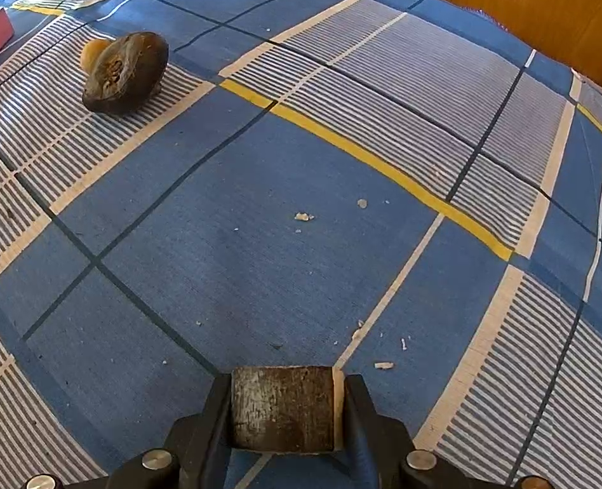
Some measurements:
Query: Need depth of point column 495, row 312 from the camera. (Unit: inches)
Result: 5.3 inches
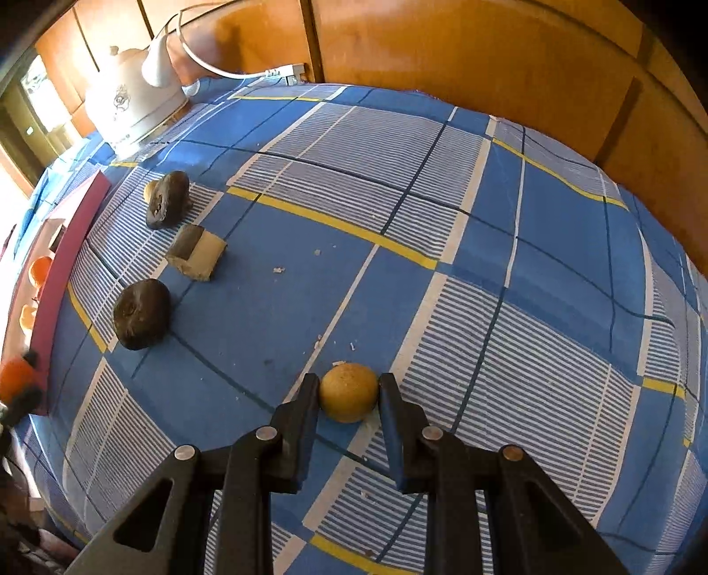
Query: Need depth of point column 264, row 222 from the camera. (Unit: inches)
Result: 6.5 inches
